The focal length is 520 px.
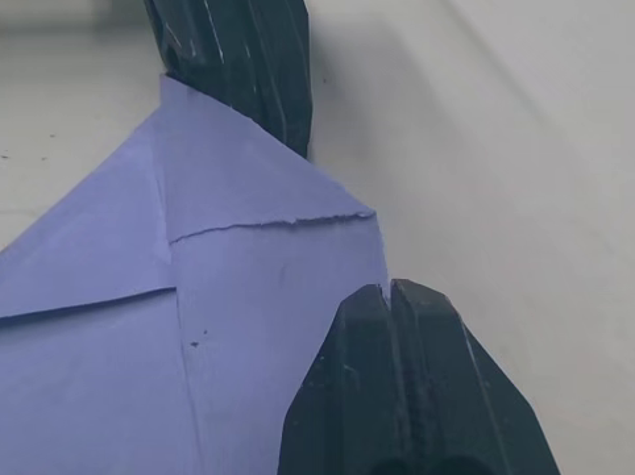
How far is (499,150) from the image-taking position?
0.493ft

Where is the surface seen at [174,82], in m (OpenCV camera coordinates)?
(-0.032, -0.035, 0.120)

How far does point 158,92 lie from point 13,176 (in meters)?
0.041

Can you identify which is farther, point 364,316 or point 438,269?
point 438,269

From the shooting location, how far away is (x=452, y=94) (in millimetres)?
163

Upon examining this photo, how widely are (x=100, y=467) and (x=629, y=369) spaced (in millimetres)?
110

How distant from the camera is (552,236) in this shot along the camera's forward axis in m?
0.132

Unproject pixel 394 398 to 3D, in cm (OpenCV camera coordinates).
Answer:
(1.0, 2.0, 6.4)

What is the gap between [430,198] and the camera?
13.1 cm

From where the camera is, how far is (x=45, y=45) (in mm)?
147

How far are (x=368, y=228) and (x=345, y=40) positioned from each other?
0.257 ft

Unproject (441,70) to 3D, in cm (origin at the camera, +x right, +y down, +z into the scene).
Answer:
(4.2, -5.6, 17.0)

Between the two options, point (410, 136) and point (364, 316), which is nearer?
point (364, 316)

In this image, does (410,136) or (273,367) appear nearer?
(273,367)

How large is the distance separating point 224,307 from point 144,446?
0.091 ft

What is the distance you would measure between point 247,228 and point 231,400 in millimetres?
36

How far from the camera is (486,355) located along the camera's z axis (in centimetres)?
7.1

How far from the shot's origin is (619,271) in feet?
0.422

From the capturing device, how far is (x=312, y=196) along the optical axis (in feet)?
0.378

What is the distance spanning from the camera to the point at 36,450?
0.087m
